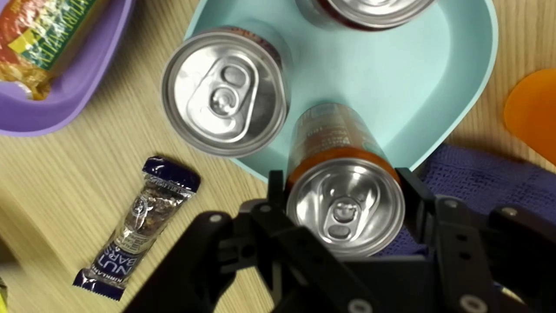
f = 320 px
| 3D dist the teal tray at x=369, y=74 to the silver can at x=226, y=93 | 139 mm |
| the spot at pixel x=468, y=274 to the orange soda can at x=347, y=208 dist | 67 mm |
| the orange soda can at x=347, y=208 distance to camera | 142 mm |
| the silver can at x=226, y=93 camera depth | 134 mm |
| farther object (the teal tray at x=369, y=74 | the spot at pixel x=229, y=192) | The spot at pixel x=229, y=192 |
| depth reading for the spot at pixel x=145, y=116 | 249 mm |
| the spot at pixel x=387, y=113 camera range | 249 mm |
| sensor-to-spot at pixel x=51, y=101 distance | 240 mm |
